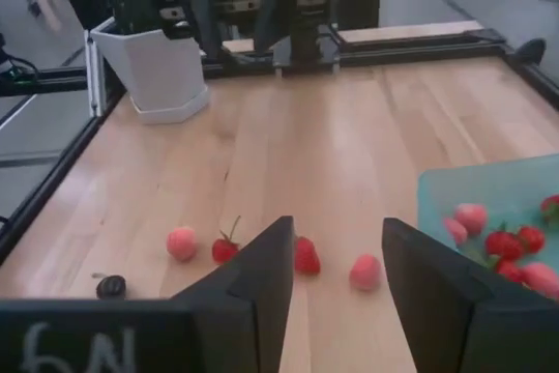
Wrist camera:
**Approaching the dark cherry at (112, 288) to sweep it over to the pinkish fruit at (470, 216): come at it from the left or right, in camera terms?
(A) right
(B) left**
B

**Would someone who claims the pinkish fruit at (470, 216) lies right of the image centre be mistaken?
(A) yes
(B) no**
B

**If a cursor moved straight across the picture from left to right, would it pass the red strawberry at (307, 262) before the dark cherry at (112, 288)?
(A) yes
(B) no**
B

